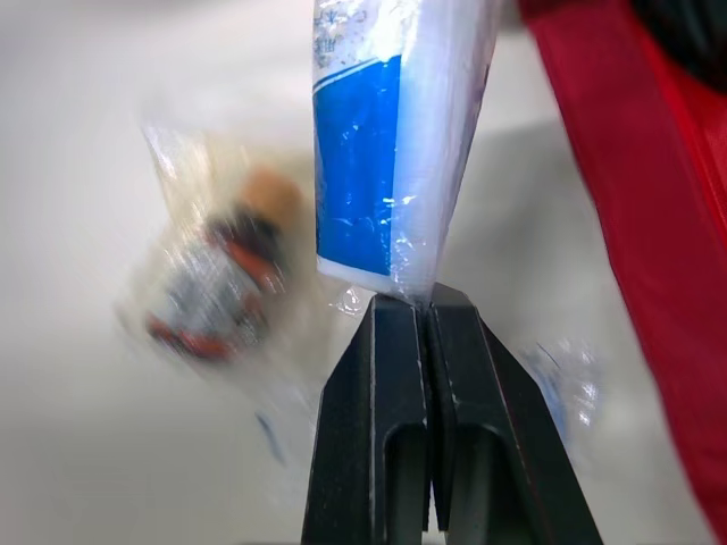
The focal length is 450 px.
* **camera range to the spot at column 256, row 435:** 13 centimeters
* **nearer to lens (the spot at column 654, row 439 / the spot at column 160, row 126):** the spot at column 654, row 439
* **less depth (the spot at column 680, row 211 vs the spot at column 385, row 267):** the spot at column 385, row 267
